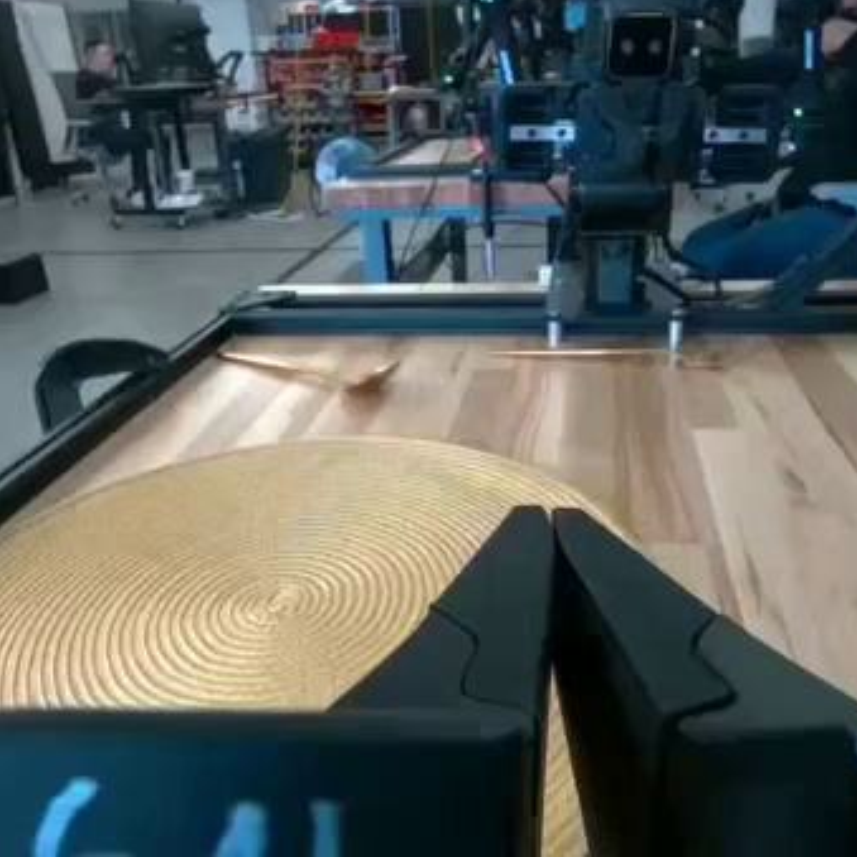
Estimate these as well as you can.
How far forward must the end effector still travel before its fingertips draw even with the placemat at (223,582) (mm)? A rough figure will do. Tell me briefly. It's 271 mm.
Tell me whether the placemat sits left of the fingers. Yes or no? Yes
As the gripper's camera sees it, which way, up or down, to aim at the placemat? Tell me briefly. Down from the camera's view.
